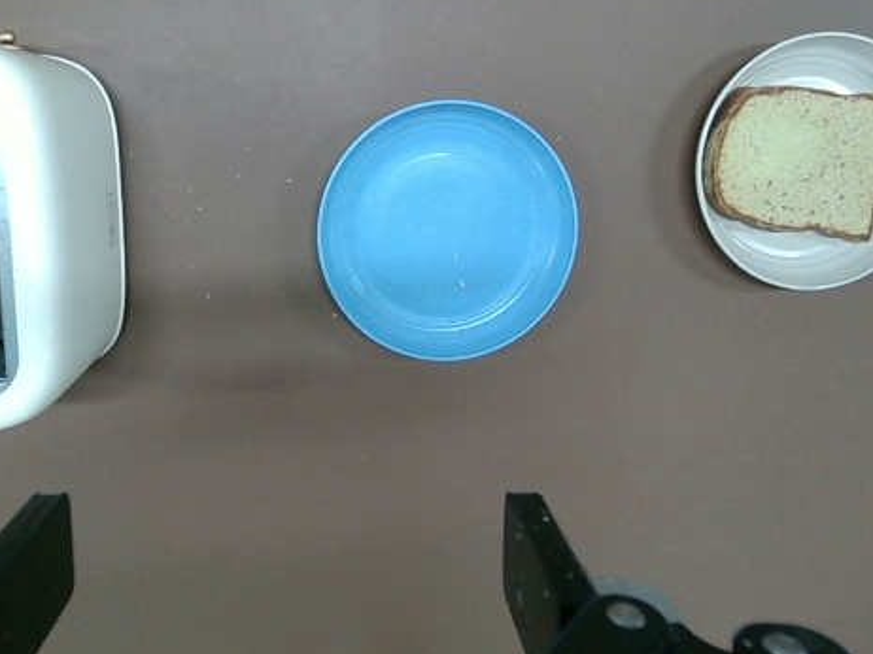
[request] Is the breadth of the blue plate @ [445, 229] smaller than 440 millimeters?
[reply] Yep
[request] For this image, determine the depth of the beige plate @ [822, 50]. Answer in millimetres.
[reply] Around 557 millimeters
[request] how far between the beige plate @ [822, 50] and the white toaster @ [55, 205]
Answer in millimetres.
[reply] Around 565 millimeters
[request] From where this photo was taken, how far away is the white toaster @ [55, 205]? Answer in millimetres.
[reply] Around 412 millimeters
